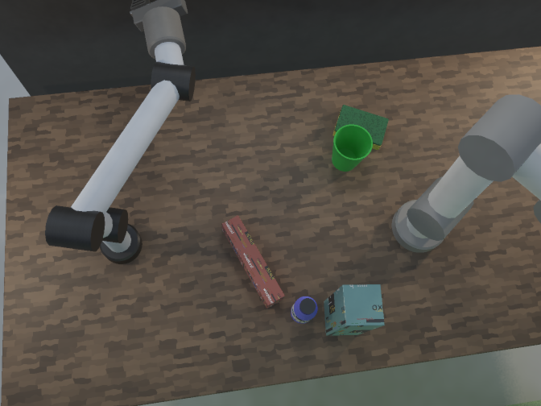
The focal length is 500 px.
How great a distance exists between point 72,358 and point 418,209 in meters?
0.735

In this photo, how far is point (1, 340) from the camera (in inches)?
68.85

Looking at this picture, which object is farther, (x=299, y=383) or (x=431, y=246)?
(x=299, y=383)

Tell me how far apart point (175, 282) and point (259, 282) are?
0.179 metres

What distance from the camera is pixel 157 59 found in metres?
0.916

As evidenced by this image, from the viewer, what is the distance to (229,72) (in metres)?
1.377

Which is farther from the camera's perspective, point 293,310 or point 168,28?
point 293,310

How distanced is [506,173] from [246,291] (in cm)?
55.6

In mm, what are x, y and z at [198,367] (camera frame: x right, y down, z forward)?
(-143, 327, 984)

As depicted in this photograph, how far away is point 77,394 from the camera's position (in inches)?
37.53

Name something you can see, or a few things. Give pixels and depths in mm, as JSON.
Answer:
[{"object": "sponge", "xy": [365, 121], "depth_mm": 1161}, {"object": "bottle", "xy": [303, 309], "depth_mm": 941}, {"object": "box", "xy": [253, 262], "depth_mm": 1016}]

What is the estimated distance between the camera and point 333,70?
123.6 centimetres

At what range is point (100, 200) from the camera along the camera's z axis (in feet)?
2.536

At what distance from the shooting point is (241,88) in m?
1.203

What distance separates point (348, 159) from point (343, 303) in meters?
0.338

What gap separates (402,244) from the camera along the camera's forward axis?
3.552 ft

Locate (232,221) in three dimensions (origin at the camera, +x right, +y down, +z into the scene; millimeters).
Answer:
(-80, 40, 1042)

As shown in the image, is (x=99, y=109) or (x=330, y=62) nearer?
(x=99, y=109)
